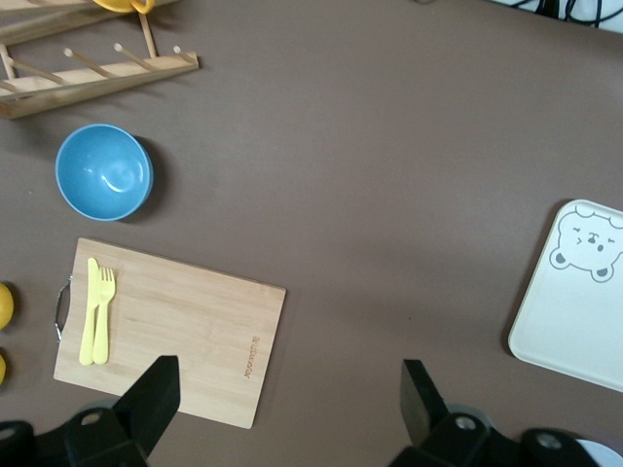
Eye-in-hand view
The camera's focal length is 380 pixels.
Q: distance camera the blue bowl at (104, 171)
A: ~0.56 m
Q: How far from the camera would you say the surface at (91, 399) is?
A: ~0.61 m
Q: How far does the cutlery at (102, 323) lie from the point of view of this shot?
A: ~0.58 m
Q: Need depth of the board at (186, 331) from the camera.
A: ~0.58 m
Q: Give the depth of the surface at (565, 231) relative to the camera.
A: ~0.57 m
